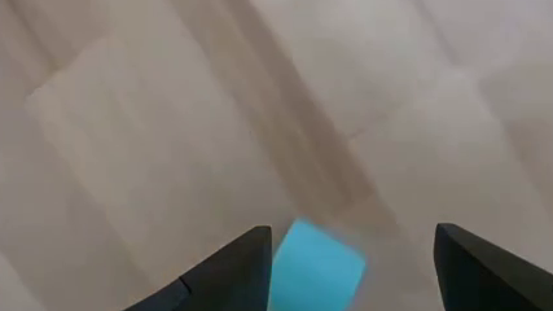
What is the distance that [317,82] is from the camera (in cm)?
14.6

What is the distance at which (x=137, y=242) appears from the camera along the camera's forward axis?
16.8cm

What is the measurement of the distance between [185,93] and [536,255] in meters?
0.138

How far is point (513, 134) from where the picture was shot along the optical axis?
0.136 m

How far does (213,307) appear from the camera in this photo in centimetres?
6.5

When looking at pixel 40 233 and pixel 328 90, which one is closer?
pixel 328 90

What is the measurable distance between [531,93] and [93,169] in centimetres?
16.0

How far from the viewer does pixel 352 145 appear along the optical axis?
5.77 inches

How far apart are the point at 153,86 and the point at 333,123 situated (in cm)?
6.7

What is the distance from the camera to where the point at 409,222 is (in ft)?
0.481

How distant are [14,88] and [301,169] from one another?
0.112 metres

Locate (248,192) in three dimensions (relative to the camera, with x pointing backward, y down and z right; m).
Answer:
(-0.156, 0.014, -0.010)

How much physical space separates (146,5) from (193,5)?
17mm

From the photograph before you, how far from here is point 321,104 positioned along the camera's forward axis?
0.481ft

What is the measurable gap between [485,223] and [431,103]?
0.047 m

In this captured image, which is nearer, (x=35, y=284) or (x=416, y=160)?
(x=416, y=160)

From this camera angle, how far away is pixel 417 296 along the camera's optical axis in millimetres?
150

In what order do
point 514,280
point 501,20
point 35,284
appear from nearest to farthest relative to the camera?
point 514,280 → point 501,20 → point 35,284

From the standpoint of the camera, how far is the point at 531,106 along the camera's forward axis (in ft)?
0.437

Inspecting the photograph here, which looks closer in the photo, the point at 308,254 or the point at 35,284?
the point at 308,254

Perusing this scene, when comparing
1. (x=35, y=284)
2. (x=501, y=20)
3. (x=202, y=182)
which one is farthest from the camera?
(x=35, y=284)

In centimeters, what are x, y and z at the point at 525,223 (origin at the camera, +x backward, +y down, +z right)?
(-13.9, 2.4, 8.8)

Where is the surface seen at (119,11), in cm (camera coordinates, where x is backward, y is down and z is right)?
(-15.5, -5.1, -5.5)
